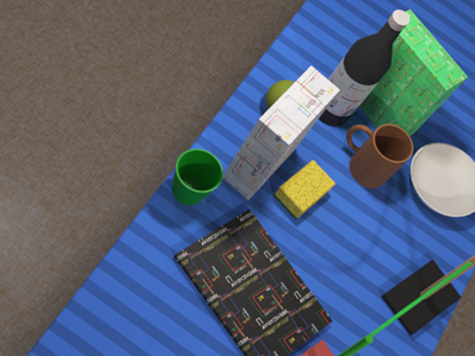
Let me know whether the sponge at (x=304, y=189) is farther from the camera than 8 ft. nope
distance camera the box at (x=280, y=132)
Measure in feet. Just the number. 4.7
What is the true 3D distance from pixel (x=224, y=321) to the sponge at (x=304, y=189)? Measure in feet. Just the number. 0.9
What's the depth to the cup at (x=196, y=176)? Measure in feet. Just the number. 5.2
